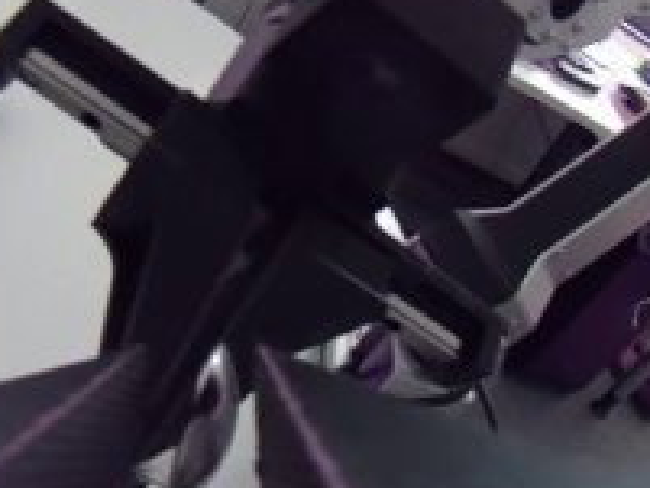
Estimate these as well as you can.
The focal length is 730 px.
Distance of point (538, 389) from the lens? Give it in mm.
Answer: 1882 mm.
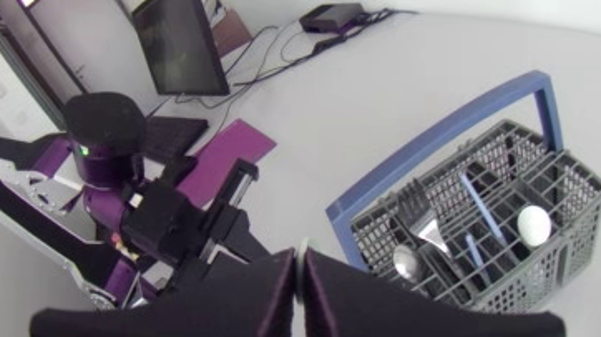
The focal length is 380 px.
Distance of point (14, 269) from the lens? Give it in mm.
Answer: 1504 mm.
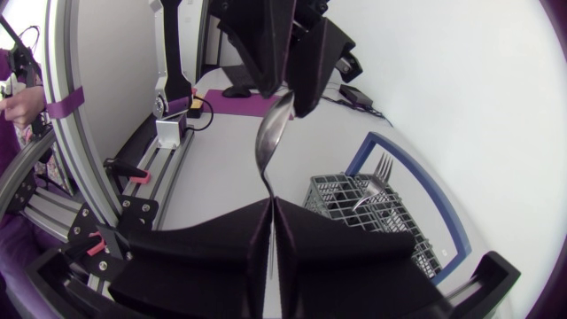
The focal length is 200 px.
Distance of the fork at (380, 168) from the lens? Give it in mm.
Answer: 232 mm.
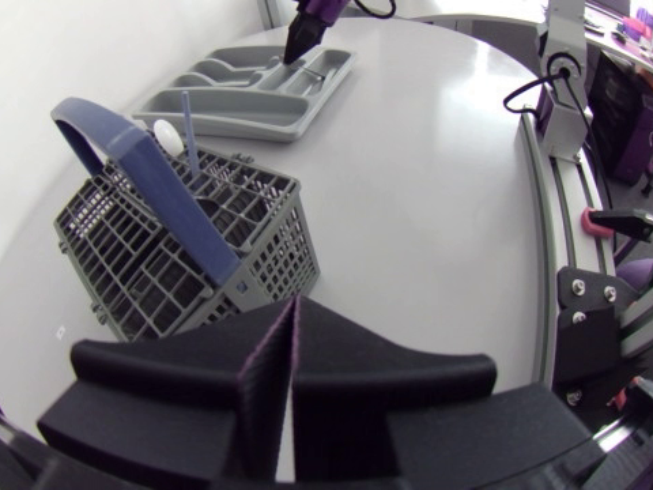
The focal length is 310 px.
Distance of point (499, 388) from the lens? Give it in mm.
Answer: 206 mm.
